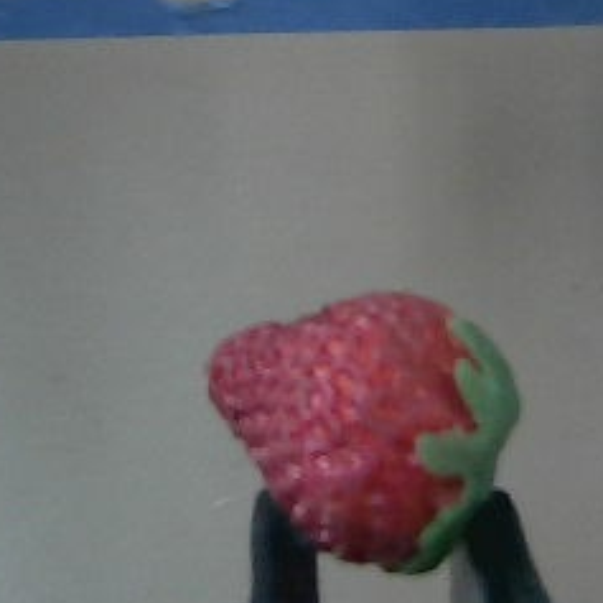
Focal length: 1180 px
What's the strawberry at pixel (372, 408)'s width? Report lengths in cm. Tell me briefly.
Something like 3.4 centimeters.
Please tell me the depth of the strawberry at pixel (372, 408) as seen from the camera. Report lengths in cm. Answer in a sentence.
It's roughly 14.0 centimeters from the lens.
